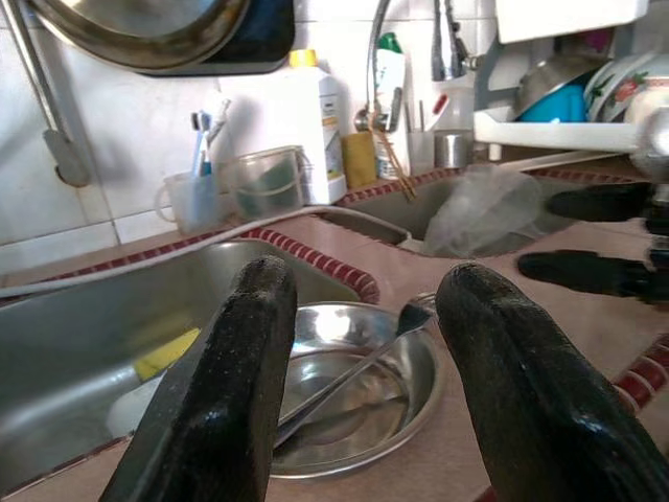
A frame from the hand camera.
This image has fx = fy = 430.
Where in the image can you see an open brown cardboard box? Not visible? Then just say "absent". absent
Please tell me the depth of the bowl @ 355,402 as seen from the camera. [cm]
Not visible? Then just say "absent". 24.8 cm
